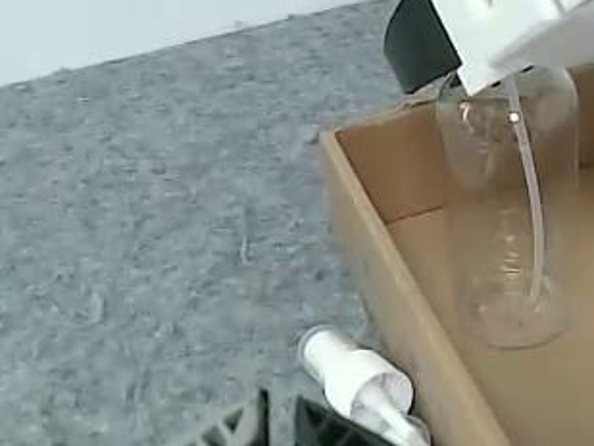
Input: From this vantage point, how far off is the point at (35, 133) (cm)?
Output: 48.8 cm
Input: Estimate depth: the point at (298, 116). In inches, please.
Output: 18.7 in
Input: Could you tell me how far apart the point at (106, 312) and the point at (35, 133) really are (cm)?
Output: 13.8 cm
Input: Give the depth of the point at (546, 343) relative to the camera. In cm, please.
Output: 34.2 cm
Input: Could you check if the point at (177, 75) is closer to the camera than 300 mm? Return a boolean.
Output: false
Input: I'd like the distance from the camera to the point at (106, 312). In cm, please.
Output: 39.8 cm
